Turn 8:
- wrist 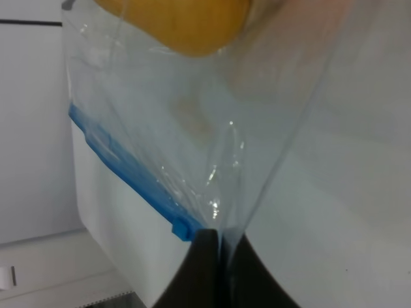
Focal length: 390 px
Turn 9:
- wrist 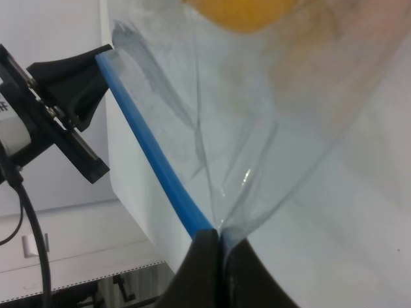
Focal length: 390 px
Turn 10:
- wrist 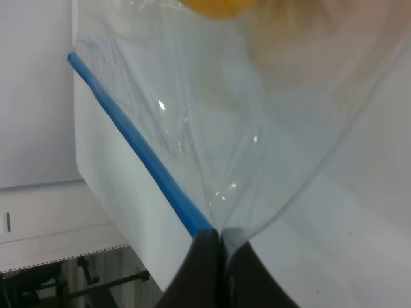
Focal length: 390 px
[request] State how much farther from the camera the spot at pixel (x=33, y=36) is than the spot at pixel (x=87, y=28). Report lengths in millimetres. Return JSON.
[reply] {"value_mm": 105}
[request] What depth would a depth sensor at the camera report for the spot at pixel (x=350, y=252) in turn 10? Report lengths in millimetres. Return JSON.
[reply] {"value_mm": 207}
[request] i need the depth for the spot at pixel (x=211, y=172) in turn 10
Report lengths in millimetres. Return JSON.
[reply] {"value_mm": 317}
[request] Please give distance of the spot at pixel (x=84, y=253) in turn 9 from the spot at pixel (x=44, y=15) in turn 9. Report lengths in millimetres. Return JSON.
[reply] {"value_mm": 730}
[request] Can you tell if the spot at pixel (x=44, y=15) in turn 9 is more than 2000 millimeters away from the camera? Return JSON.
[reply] {"value": false}
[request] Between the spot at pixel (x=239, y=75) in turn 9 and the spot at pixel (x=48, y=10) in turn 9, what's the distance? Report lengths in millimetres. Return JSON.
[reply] {"value_mm": 480}
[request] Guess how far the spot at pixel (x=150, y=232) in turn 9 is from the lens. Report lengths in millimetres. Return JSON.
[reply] {"value_mm": 529}
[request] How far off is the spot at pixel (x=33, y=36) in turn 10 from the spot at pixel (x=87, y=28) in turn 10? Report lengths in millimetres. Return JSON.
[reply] {"value_mm": 162}
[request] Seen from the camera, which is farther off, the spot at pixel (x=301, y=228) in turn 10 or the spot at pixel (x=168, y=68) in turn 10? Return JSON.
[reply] {"value": "spot at pixel (x=168, y=68) in turn 10"}
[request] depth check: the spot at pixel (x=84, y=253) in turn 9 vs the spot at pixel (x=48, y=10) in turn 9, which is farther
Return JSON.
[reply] {"value": "spot at pixel (x=84, y=253) in turn 9"}
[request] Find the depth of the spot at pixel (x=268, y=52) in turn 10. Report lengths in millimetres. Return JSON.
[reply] {"value_mm": 250}
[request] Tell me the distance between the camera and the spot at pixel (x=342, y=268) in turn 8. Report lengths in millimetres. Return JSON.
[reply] {"value_mm": 211}
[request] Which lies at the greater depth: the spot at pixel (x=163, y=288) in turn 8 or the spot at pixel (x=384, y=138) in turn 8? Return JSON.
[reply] {"value": "spot at pixel (x=163, y=288) in turn 8"}
